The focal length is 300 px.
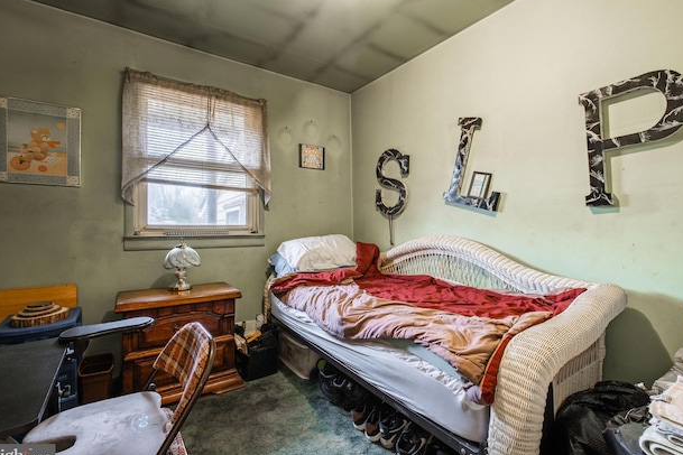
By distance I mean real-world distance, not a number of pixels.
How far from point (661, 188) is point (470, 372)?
1.49m

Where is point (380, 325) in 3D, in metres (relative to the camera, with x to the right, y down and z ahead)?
(0.19, 0.48, 1.49)

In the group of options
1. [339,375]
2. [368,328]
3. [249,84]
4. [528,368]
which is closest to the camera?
[528,368]

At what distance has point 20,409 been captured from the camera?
72 cm

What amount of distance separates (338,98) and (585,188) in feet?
8.65

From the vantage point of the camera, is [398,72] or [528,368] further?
[398,72]

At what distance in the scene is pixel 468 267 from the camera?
2.36 m

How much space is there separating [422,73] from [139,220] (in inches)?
109

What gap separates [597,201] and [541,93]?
80 cm

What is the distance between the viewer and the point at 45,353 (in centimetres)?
104

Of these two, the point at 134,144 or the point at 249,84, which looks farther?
the point at 249,84

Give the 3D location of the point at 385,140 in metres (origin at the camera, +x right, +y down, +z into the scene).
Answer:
(0.46, -0.91, 3.23)

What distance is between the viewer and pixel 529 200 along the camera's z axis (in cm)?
210

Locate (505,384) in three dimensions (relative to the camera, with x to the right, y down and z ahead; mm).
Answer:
(533, 514, 998)

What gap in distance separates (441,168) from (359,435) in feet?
6.85

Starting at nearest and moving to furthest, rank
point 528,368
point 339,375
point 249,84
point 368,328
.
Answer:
point 528,368, point 368,328, point 339,375, point 249,84

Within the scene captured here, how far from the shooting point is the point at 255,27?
94.5 inches

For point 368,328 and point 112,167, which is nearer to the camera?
point 368,328

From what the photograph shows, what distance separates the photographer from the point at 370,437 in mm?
1677

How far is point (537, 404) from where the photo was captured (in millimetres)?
956

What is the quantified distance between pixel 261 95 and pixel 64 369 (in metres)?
2.64

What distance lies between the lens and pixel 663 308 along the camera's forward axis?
1.58 metres

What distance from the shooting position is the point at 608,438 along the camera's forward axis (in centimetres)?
102
